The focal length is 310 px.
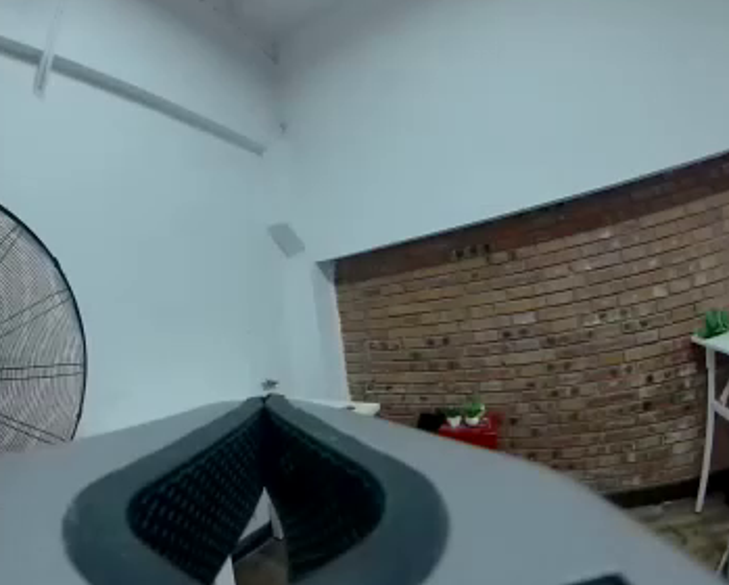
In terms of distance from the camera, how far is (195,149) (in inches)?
47.79

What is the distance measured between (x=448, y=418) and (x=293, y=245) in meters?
1.134

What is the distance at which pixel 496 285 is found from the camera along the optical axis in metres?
1.471

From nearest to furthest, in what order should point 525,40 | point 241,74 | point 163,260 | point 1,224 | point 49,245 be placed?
1. point 1,224
2. point 49,245
3. point 163,260
4. point 525,40
5. point 241,74

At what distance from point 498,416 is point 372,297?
2.738 feet

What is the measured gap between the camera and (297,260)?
169.4cm

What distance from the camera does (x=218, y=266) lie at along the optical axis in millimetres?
1273

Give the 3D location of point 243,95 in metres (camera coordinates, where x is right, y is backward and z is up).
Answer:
(-0.629, -1.456, 1.106)

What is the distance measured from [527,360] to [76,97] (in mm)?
2134

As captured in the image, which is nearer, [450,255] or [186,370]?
[186,370]

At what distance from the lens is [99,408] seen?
741mm

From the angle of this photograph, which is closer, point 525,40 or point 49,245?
point 49,245

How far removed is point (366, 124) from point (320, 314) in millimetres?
1038

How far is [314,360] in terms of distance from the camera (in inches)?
64.06

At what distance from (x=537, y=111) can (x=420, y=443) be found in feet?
5.175

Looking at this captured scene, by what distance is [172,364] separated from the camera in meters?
1.010

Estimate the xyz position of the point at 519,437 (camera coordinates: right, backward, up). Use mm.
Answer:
(718, -1411, -655)

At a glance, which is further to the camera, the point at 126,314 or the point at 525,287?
the point at 525,287

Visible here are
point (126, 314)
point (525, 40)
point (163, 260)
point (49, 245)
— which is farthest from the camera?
point (525, 40)

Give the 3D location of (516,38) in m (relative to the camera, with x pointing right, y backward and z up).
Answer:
(0.798, -1.215, 1.130)

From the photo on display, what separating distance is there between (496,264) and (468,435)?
2.440 ft

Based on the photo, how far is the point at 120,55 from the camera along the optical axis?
0.790 m

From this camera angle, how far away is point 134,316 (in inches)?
35.19
